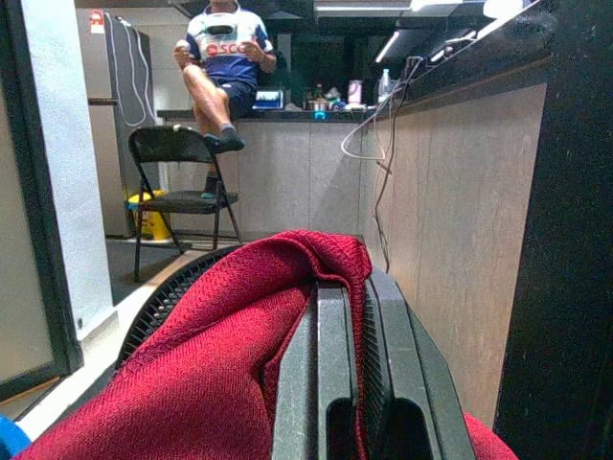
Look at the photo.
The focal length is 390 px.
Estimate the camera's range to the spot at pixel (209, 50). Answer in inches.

80.1 in

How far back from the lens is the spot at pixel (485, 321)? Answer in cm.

48.8 cm

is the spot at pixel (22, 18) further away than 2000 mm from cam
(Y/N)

N

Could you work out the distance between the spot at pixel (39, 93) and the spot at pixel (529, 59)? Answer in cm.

112.9 cm

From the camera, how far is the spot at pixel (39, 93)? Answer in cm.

101.2 cm

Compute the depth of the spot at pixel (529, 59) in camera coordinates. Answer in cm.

37.5 cm

